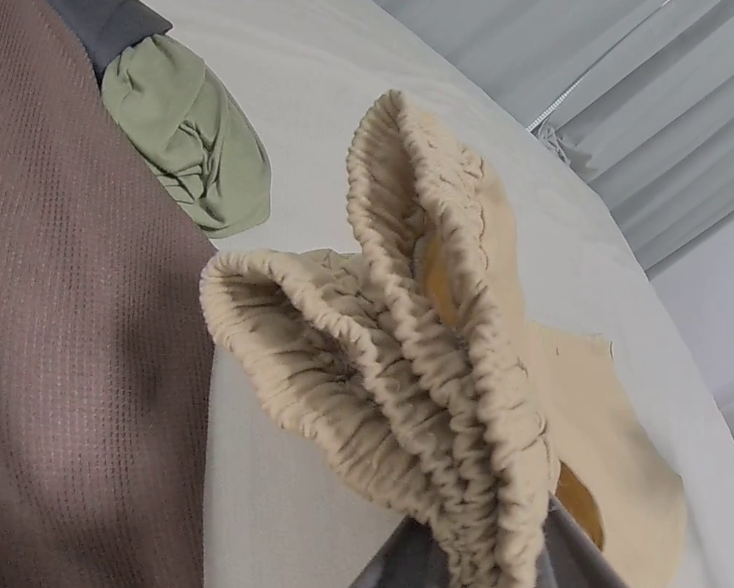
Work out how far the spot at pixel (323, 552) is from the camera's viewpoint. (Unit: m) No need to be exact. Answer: 0.15
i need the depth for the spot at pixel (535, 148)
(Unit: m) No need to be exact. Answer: 1.05
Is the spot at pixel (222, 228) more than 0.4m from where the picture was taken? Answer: No
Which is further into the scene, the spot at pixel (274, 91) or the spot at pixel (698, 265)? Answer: spot at pixel (698, 265)
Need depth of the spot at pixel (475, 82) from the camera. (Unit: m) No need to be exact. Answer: 1.12
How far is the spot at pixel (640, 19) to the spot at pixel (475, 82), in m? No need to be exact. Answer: 0.60
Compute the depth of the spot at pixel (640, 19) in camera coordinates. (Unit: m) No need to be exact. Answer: 0.84
